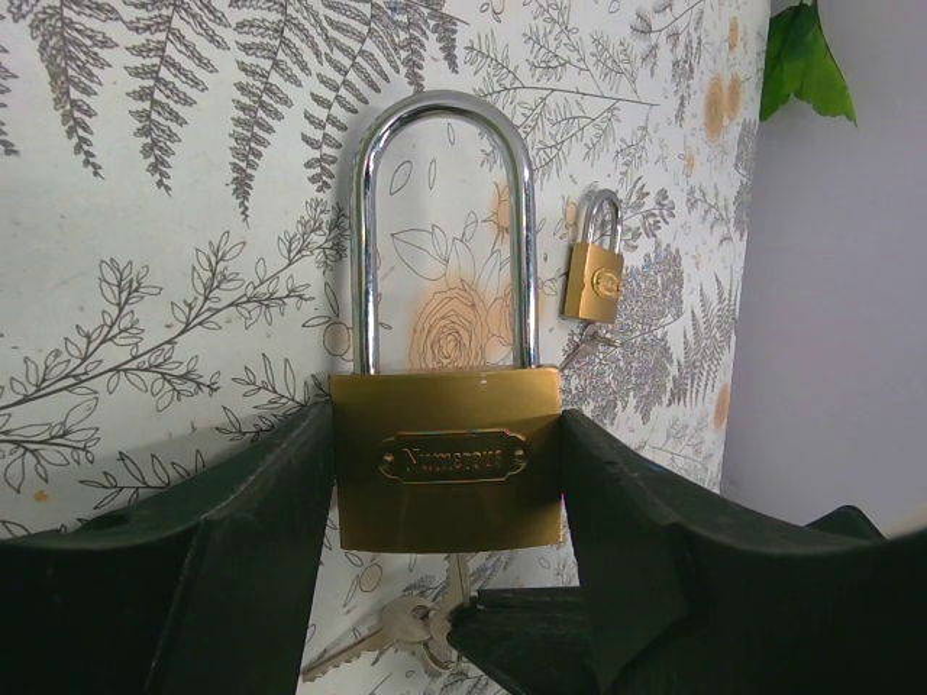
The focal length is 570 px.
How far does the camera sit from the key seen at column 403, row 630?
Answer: Approx. 18.1 centimetres.
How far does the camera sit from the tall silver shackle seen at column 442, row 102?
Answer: Approx. 14.2 centimetres.
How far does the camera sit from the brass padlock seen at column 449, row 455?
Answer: Approx. 13.8 centimetres.
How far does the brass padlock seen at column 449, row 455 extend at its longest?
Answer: Approx. 11.5 centimetres.
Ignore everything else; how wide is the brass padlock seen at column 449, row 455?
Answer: Approx. 4.6 centimetres.
